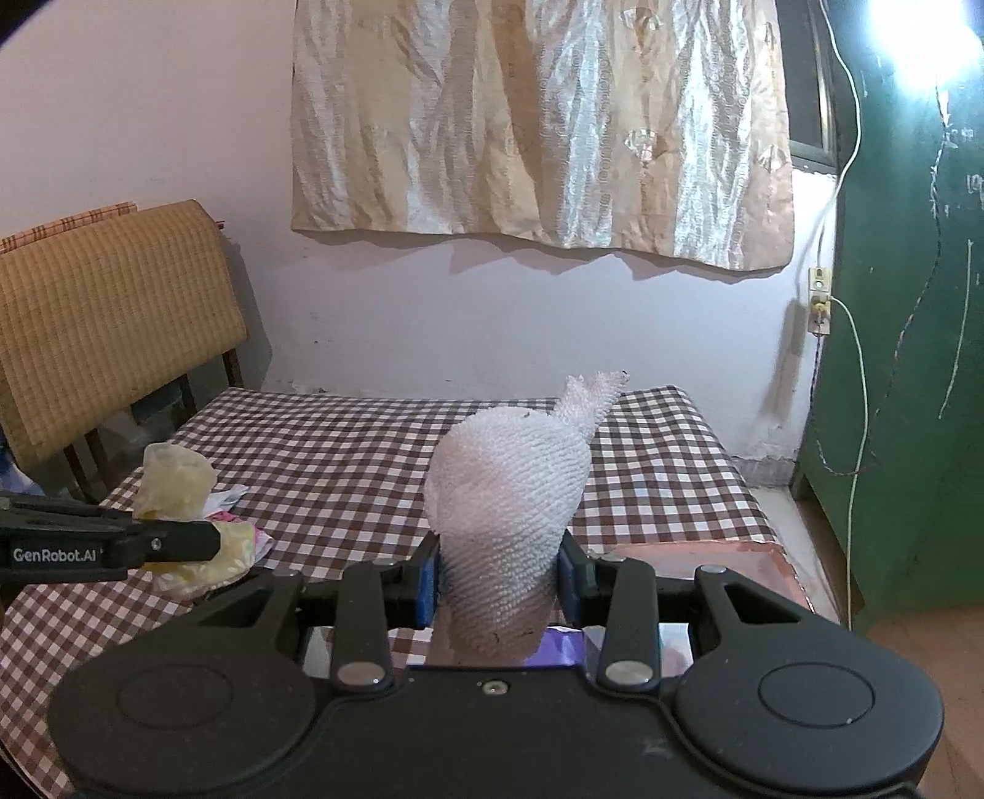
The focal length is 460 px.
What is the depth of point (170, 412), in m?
1.522
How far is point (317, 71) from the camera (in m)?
0.828
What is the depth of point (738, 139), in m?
0.797
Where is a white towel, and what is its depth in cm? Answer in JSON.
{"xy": [507, 491], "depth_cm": 11.4}
